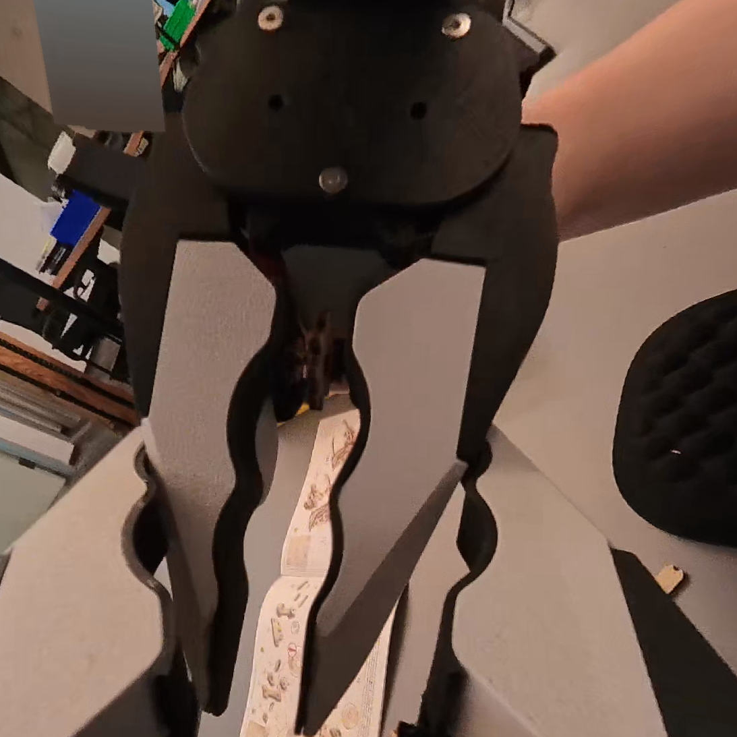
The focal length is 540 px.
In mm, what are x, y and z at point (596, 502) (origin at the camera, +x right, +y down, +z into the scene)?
(119, 75, 294)

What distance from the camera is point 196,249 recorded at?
123mm

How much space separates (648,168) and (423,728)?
0.289 metres

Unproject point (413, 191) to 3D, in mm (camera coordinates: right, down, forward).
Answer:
(8, -34, 122)

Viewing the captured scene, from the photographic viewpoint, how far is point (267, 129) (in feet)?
0.416

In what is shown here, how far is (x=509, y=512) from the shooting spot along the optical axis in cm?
9.7

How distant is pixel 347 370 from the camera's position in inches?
4.80

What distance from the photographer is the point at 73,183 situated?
3.499 feet

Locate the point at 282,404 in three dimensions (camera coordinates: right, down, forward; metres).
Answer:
(-0.023, 0.011, 0.141)

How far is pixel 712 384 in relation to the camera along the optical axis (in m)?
0.271

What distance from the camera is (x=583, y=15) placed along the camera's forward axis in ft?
1.970

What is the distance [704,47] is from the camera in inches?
9.33

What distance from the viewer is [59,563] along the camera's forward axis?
0.079 meters
